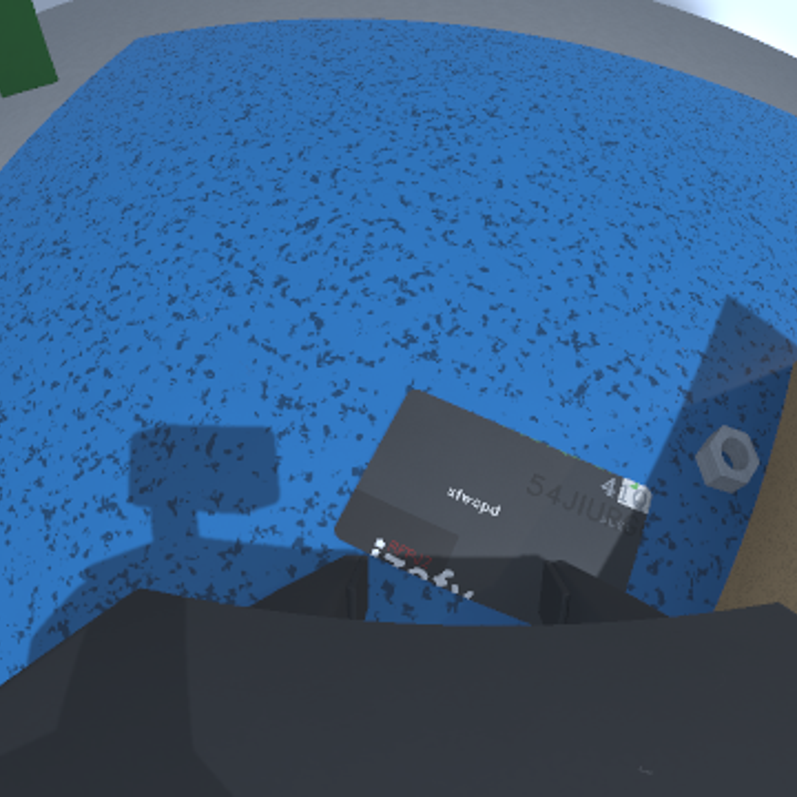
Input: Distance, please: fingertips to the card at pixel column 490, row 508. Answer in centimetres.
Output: 2.7 centimetres
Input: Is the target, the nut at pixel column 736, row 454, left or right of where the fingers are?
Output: Right
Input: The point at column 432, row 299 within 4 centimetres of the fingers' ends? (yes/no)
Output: No
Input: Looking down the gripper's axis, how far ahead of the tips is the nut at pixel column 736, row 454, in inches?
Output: 1.1 inches
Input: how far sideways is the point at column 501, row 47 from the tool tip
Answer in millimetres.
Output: Right by 42 millimetres
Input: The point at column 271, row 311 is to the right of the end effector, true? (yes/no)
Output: No
